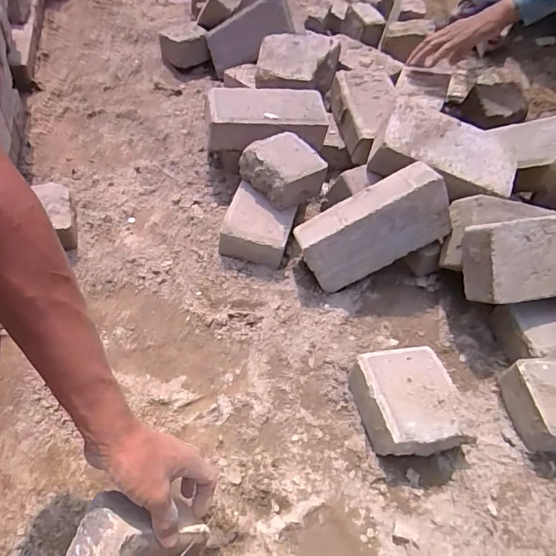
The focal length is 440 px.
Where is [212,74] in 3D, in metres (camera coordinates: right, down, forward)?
(-0.163, -0.470, 1.064)

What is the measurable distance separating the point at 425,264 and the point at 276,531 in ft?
1.522

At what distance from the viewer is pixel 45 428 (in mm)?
494

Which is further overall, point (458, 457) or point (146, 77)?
point (146, 77)

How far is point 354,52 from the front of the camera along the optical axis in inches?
42.74

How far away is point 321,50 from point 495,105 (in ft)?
1.182

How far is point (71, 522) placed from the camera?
0.434 meters

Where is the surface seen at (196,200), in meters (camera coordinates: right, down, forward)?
(-0.153, -0.138, 0.804)

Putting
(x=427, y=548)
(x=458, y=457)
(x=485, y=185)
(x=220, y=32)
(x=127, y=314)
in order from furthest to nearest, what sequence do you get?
(x=220, y=32)
(x=485, y=185)
(x=127, y=314)
(x=458, y=457)
(x=427, y=548)

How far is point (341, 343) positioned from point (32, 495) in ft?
1.469

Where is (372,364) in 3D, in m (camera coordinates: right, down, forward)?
(0.115, 0.112, 0.576)

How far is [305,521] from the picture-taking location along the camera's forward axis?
489 millimetres

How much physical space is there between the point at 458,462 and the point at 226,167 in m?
0.592

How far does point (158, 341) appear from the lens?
2.008 ft

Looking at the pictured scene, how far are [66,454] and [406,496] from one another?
0.404 metres

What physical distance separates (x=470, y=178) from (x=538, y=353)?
0.876 feet

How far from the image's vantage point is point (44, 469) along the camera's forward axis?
1.521 ft

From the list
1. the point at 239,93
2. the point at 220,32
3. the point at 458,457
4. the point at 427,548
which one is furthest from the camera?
the point at 220,32

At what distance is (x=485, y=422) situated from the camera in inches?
23.68

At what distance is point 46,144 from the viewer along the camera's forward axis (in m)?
0.850

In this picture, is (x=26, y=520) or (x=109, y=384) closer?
(x=109, y=384)

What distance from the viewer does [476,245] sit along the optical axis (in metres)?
0.636
